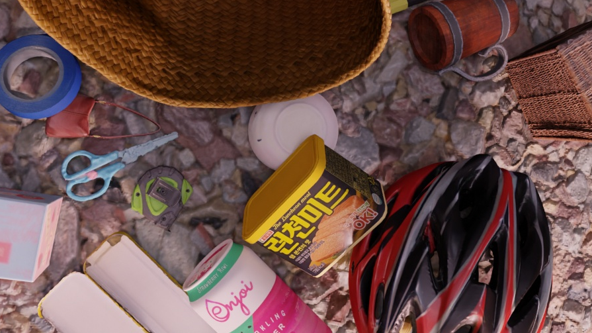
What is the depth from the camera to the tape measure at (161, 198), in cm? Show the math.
Edges: (175, 168), (145, 217)
Real size across the view ≈ 6.4 cm
Size in pixels = √((175 - 145)² + (217 - 168)²) = 57 px
Focal length ≈ 610 px
Distance from the camera = focal length × real size / size in pixels = 610 × 6.4 / 57 = 68.5 cm
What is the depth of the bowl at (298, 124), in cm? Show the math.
Edges: (249, 144), (335, 114)
Real size across the view ≈ 10.5 cm
Size in pixels = √((335 - 249)² + (144 - 114)²) = 91 px
Distance from the camera = focal length × real size / size in pixels = 610 × 10.5 / 91 = 70.4 cm
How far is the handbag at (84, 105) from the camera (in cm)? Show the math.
Edges: (45, 123), (160, 126)
Real size across the view ≈ 12.7 cm
Size in pixels = √((160 - 45)² + (126 - 123)²) = 115 px
Distance from the camera = focal length × real size / size in pixels = 610 × 12.7 / 115 = 67.4 cm
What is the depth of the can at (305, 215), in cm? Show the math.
Edges: (357, 166), (273, 252)
Real size across the view ≈ 13.2 cm
Size in pixels = √((357 - 273)² + (252 - 166)²) = 120 px
Distance from the camera = focal length × real size / size in pixels = 610 × 13.2 / 120 = 67.1 cm
